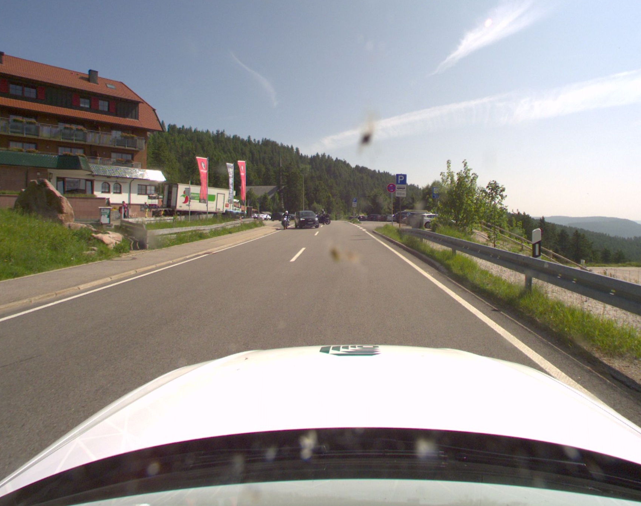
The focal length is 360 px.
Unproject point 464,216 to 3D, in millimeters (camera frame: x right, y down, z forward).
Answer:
(8810, -2148, 21184)

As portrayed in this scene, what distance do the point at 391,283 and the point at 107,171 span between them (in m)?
43.1

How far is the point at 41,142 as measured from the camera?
39.0 meters

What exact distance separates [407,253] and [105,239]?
10.6 metres

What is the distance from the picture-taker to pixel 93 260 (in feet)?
37.6

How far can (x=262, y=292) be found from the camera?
7.01 m

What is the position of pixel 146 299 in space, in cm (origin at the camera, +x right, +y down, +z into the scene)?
(-305, 78, 681)

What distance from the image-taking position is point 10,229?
1225 centimetres

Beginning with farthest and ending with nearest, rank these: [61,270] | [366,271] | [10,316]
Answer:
[61,270] → [366,271] → [10,316]

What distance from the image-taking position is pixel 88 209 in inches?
1349

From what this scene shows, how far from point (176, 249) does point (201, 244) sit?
6.39 feet

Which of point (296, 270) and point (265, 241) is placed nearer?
point (296, 270)

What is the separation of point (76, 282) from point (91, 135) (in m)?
40.1

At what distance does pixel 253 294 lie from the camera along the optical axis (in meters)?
6.84

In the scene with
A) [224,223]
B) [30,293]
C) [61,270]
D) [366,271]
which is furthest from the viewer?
[224,223]

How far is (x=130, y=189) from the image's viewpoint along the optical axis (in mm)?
43951

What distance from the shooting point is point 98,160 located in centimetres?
4255

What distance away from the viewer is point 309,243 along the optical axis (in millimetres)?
17344

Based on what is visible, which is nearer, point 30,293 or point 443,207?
point 30,293

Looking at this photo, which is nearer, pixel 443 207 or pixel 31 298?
pixel 31 298

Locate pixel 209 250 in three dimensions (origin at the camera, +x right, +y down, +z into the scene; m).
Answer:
(-4.41, -0.14, 15.09)

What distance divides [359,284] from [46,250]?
8657 mm

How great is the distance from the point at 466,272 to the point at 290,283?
396cm
